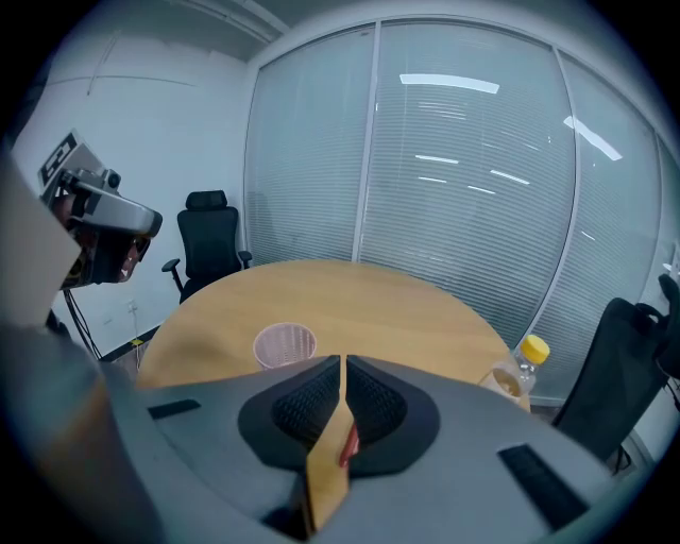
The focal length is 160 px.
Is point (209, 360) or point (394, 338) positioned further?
point (394, 338)

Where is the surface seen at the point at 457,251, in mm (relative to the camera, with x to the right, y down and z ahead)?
(560, -121, 674)

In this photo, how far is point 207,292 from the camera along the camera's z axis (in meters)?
0.445

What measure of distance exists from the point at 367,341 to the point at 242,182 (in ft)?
5.001

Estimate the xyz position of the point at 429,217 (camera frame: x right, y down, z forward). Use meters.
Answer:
(0.423, -0.284, 0.689)

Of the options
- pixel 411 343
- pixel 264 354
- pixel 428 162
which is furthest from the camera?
pixel 428 162

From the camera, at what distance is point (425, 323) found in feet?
1.396

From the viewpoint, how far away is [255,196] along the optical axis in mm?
1129

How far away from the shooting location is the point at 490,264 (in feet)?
2.001

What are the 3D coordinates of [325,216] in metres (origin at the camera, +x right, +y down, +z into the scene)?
(-0.098, -0.363, 0.932)

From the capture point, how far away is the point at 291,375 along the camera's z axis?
0.243ft

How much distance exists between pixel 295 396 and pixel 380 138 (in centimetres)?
98.4

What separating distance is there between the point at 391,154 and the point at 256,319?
0.902 meters

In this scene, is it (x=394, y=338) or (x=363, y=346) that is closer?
(x=363, y=346)

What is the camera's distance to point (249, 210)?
47.72 inches

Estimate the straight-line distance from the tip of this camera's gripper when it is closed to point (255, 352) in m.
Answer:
0.138

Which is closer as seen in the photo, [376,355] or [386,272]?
[376,355]

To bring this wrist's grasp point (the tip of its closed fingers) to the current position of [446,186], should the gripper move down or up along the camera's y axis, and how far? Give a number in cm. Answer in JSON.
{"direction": "up", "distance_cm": 46.8}

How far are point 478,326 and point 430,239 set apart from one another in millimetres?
459

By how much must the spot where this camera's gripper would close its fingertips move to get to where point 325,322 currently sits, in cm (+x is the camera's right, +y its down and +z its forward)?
(-3.4, 6.6, 29.4)

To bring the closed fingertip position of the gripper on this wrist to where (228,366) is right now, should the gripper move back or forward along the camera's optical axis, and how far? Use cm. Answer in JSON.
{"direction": "forward", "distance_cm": 13.5}

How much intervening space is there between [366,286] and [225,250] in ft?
4.147

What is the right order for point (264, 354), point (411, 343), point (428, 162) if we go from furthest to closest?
point (428, 162), point (411, 343), point (264, 354)

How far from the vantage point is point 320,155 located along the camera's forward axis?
814mm

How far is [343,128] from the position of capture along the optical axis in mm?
703

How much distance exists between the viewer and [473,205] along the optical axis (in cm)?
57.5

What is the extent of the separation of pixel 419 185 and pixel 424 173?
2.45 inches
